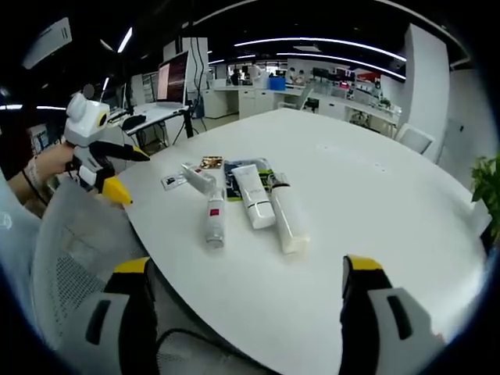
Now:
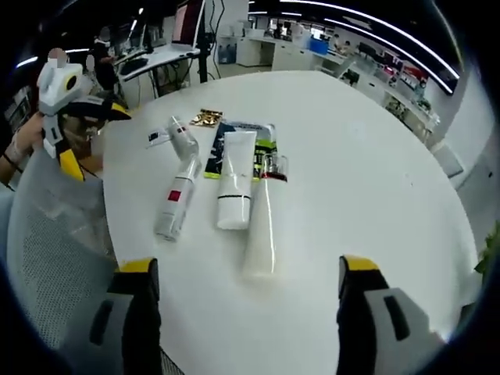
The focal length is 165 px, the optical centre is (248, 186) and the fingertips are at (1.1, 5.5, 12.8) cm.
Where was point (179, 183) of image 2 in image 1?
[214, 204]
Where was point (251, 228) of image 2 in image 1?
[279, 221]
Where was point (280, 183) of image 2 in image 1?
[286, 189]
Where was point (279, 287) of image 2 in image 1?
[311, 255]
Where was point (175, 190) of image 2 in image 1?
[213, 208]
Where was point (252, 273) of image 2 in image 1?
[290, 250]
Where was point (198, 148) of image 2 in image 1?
[215, 183]
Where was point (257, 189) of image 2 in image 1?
[272, 198]
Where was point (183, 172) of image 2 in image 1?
[213, 197]
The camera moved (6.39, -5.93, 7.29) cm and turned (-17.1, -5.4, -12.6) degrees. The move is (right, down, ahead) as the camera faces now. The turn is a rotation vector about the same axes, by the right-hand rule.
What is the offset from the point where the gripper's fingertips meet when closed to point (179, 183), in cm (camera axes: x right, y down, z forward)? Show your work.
Same point in image 1: (214, 204)
Lens distortion: too large to triangulate
Depth by eye: about 20.4 cm
Right of the camera: about -9.1 cm
Down from the camera: about -0.3 cm
Offset = (right, down, depth) - fingertips = (-9.1, -0.3, 20.4) - (1.1, 5.5, 12.8) = (-10.2, -5.8, 7.6) cm
Would closing now pinch that exact spot? no
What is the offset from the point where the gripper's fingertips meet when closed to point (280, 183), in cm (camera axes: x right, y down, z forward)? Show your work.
Same point in image 1: (286, 189)
Lens distortion: small
Corrected for the turn = (286, 189) rotated by (17.1, 5.4, 12.6) degrees = (308, 149)
Disparity in y = 149 - 183 = -34 px
Pixels from centre = 149 - 186 = -37 px
Depth = (focal length * move down - pixels from centre * move ahead) / disparity = (165 * (-5.93) - (-37) * 7.29) / (-34) = (-978.45 - (-269.73)) / (-34) = -708.72 / (-34) = 20.8 cm
Right of the camera = (x - centre x) * depth / focal length = (280 - 248) * 20.8 / 165 = 4.0 cm
Down from the camera = (y - centre y) * depth / focal length = (183 - 186) * 20.8 / 165 = -0.4 cm
Offset = (right, down, depth) - fingertips = (4.0, -0.4, 20.8) - (1.1, 5.5, 12.8) = (2.9, -5.9, 8.0) cm
Would closing now pinch that exact spot? no
